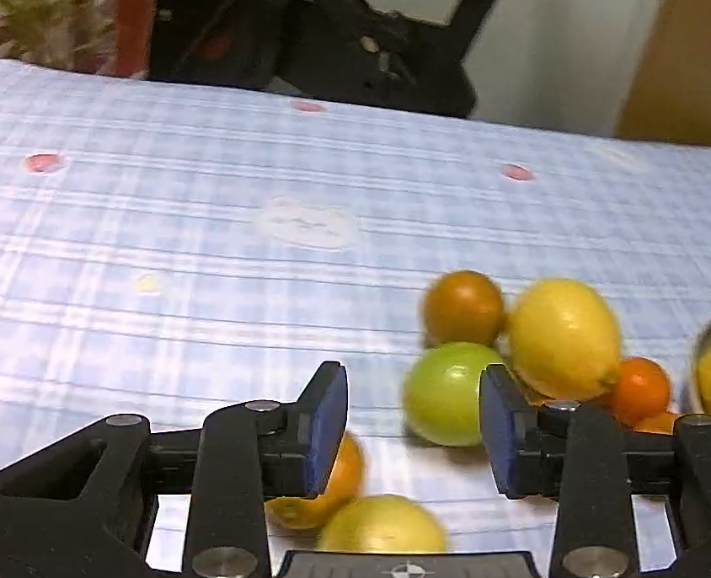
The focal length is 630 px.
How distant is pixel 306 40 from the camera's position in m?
1.101

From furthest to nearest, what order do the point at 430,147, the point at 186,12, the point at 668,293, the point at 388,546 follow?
the point at 186,12, the point at 430,147, the point at 668,293, the point at 388,546

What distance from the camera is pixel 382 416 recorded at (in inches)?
10.78

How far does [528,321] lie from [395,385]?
67 millimetres

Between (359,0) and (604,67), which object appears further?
(604,67)

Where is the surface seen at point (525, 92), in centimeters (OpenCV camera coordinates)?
(35.9, -41.6, 125.9)

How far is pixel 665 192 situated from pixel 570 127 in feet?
2.855

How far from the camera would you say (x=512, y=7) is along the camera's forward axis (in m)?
1.166

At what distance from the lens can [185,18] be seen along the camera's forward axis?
1.121 m

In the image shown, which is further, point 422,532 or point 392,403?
point 392,403

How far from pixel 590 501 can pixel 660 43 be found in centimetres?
68.6

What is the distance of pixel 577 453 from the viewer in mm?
86

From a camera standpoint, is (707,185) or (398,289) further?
(707,185)

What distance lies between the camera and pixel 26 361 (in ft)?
0.851

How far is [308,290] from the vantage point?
0.328m

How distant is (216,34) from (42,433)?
1063mm

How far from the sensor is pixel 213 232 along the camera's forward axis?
0.352 meters

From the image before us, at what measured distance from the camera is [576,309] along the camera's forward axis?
26.7 centimetres

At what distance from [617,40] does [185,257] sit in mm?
1127

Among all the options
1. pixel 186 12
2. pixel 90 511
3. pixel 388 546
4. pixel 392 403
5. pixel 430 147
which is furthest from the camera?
pixel 186 12

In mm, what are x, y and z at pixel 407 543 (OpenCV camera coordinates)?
(15, 79, 183)

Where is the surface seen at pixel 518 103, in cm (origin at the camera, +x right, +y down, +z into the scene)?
(34.9, -39.7, 127.9)

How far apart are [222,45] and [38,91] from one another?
2.487 feet
